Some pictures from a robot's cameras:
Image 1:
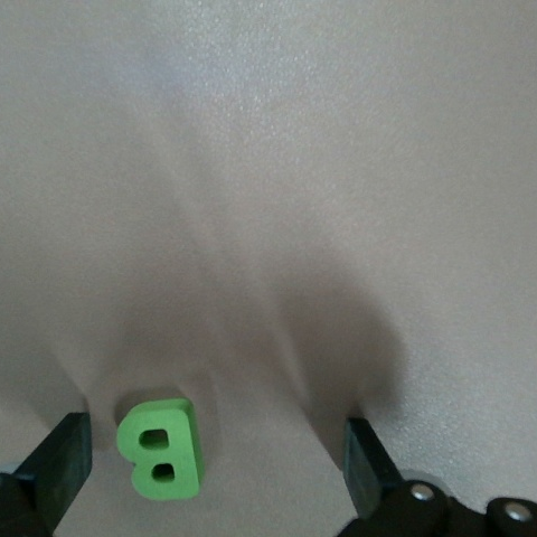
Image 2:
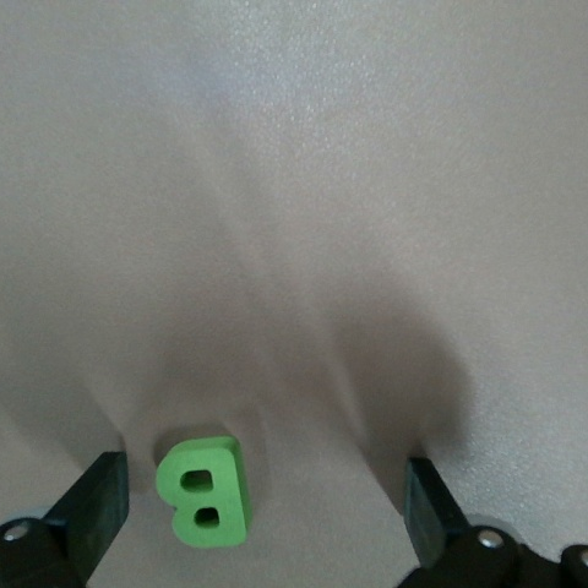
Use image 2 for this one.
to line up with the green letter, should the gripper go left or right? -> Left
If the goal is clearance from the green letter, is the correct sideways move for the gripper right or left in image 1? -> Right
